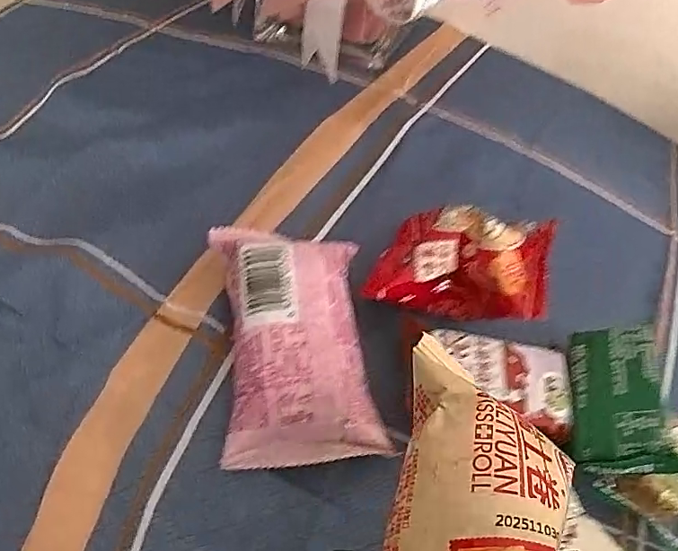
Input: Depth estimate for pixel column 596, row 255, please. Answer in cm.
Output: About 30.1 centimetres from the camera.
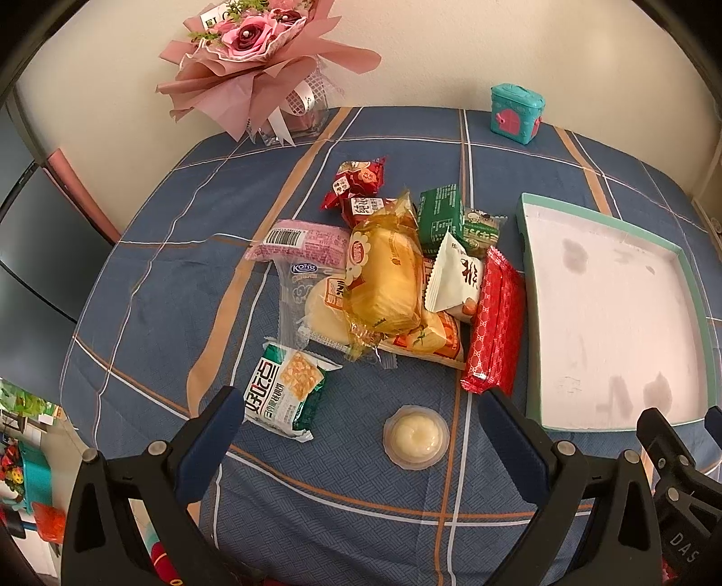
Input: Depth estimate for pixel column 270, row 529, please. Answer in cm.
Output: About 15.6 centimetres from the camera.
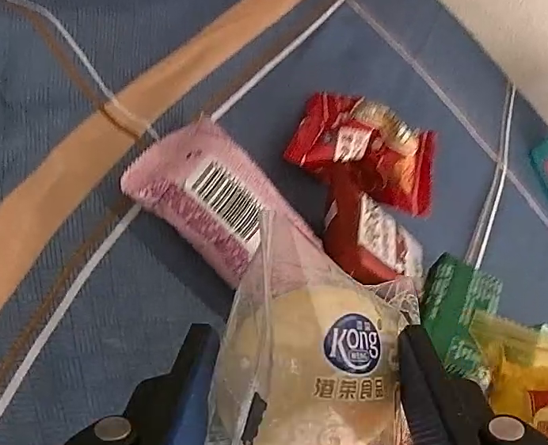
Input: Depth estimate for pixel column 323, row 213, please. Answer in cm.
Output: About 26.6 centimetres from the camera.
